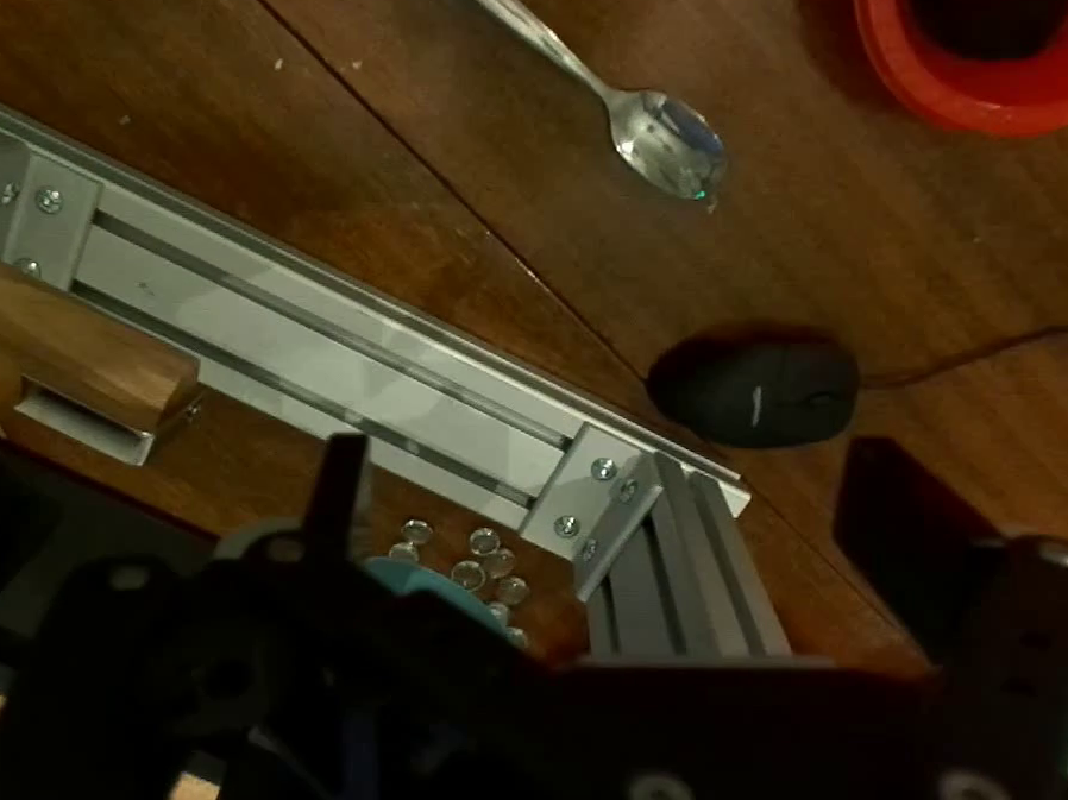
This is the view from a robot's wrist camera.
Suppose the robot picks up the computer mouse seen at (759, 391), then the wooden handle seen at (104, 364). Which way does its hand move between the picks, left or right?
Left
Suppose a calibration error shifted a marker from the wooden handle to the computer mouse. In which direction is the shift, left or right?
Right
